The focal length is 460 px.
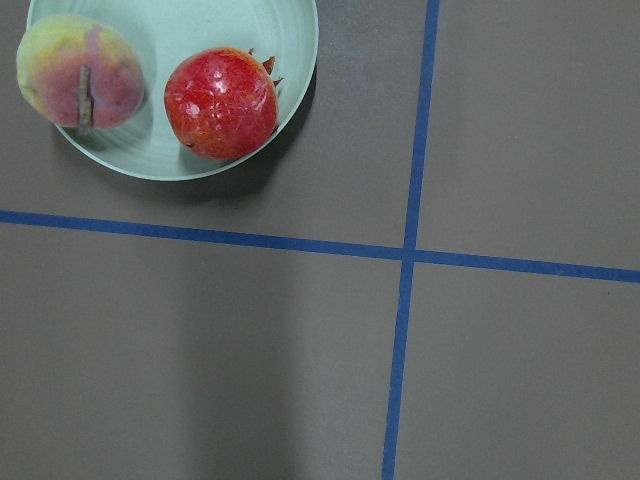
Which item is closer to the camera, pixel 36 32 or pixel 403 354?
pixel 36 32

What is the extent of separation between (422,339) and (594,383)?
0.476ft

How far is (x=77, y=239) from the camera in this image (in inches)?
15.20

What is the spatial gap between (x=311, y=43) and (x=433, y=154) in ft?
0.429

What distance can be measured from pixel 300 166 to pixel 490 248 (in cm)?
17.0

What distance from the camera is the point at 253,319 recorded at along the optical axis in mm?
383

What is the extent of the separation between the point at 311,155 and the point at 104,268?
0.197 metres

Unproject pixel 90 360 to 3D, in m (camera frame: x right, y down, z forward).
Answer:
(-0.192, 0.102, 0.386)

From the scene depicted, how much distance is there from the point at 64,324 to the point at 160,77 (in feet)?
0.725

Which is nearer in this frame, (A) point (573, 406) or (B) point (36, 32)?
(B) point (36, 32)

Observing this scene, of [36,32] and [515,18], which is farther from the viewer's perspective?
[515,18]

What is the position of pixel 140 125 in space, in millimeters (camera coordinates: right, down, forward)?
(-148, -93, 379)

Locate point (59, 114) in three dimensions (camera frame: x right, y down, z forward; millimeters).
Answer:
(-184, -88, 325)

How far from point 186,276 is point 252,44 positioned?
19.8cm

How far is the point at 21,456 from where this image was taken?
1.271ft

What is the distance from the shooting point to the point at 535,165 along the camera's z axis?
1.236 feet

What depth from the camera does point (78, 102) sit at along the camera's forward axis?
0.323m

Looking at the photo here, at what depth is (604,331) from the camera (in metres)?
0.376

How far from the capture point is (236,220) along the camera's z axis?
1.256 feet

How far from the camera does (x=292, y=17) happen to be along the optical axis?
1.206 ft

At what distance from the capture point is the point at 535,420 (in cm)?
37.8
